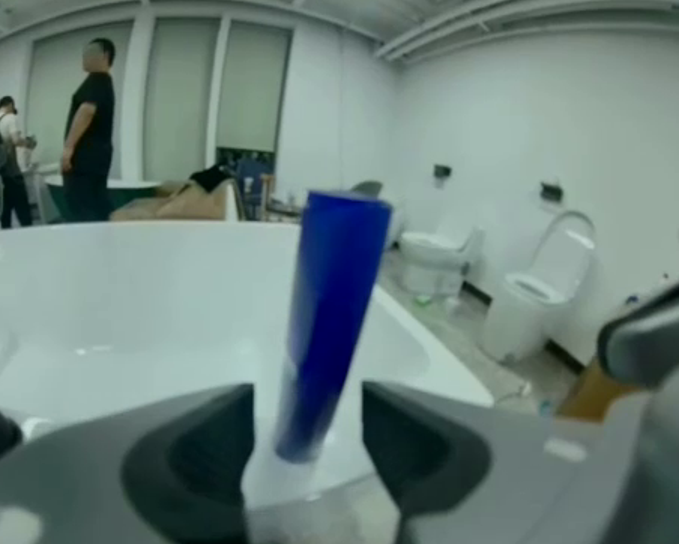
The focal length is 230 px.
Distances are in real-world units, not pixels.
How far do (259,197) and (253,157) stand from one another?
32.82 inches

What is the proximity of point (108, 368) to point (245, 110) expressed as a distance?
9.415ft

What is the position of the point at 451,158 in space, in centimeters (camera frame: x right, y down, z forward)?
(119.3, -117.0, 215.6)

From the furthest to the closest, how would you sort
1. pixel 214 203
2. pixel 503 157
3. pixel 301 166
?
pixel 301 166, pixel 503 157, pixel 214 203

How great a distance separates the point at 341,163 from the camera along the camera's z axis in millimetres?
2824

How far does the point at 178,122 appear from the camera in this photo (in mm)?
1917

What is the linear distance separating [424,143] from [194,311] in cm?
285.6

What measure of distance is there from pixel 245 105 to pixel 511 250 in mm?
3128

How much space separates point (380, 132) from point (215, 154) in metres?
2.17

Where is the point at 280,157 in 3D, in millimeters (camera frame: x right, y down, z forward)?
(-691, -1409, 2509)

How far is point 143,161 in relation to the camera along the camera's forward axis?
1.91 m

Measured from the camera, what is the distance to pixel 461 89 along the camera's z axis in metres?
1.88

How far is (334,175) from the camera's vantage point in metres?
2.85

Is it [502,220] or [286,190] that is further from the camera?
[286,190]

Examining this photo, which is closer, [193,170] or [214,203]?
[214,203]

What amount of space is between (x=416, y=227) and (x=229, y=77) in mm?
2850

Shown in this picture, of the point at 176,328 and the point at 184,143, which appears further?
the point at 184,143

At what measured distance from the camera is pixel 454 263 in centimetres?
175.1

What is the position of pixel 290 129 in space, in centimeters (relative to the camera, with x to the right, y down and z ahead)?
(-54.6, -172.5, 242.4)

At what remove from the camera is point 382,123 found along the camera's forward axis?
2.79 m

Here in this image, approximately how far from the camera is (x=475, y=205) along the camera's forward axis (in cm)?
199.5

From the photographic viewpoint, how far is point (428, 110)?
230.5 cm

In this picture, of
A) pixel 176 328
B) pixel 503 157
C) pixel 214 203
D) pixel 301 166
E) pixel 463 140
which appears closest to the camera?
pixel 176 328
